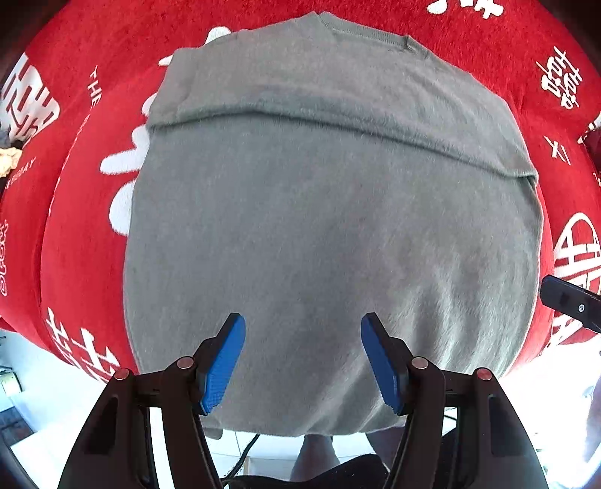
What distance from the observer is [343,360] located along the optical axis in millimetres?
158

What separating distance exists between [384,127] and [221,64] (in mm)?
199

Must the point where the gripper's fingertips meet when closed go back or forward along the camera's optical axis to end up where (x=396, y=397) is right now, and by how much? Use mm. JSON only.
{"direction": "back", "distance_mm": 65}

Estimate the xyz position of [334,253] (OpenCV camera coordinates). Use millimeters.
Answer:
(23, -1, 160)

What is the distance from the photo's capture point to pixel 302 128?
0.177 m

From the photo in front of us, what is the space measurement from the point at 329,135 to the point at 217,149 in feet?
0.312

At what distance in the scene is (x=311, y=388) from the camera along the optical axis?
0.518 ft

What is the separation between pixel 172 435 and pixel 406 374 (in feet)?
0.257

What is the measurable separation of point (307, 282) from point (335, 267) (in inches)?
0.86

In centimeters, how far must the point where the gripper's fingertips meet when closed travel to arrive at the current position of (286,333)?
3.1

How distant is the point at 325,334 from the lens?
15.6 centimetres

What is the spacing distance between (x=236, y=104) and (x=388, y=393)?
0.243 m

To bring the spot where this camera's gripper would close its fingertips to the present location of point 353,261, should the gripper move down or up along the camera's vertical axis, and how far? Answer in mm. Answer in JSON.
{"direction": "up", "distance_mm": 30}

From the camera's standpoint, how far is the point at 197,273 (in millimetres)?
154

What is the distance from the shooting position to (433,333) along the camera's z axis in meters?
0.163

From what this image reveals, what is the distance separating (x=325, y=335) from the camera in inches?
6.13

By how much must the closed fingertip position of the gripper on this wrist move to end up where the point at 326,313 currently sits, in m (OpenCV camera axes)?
(0.018, 0.005, 0.026)

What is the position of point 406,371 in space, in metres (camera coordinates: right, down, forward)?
(0.038, 0.042, 0.070)

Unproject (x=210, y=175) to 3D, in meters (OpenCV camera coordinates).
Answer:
(-0.072, -0.063, 0.166)

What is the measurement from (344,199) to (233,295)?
10.5cm

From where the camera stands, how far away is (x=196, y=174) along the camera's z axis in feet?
0.546

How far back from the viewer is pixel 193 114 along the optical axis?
17.8 cm
